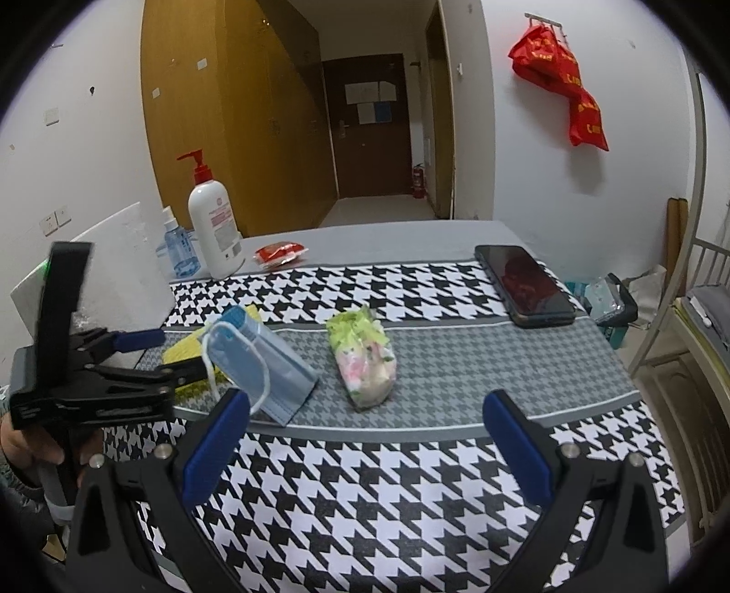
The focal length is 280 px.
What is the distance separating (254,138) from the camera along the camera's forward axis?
1391 mm

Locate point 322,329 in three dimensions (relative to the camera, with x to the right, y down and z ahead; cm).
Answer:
(-4.2, 1.8, 26.6)

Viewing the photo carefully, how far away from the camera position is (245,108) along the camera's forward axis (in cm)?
120.7

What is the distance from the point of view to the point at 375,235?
1.457ft

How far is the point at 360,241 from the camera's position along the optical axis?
1.416 feet

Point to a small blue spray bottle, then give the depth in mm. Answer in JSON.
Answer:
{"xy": [178, 251], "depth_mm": 395}

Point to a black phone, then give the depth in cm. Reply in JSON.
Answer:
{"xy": [525, 285], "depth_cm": 27.1}

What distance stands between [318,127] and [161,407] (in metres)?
3.367

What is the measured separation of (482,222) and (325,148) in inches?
127.18

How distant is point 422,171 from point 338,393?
11.990 ft

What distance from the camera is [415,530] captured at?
11.6 centimetres

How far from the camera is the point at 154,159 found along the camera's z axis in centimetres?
113.4

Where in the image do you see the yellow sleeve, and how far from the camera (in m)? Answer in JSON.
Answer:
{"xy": [183, 349], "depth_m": 0.226}

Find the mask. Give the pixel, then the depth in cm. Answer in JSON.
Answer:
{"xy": [263, 361], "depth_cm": 15.0}

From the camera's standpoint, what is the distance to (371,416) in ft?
0.604

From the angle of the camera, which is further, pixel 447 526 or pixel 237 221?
pixel 237 221

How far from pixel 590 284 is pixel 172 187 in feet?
8.182

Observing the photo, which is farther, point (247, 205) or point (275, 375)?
point (247, 205)

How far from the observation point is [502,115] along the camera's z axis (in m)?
0.866

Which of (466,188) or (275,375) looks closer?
(275,375)

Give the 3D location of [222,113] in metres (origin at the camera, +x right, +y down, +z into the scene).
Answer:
(-0.726, -1.002, 1.018)
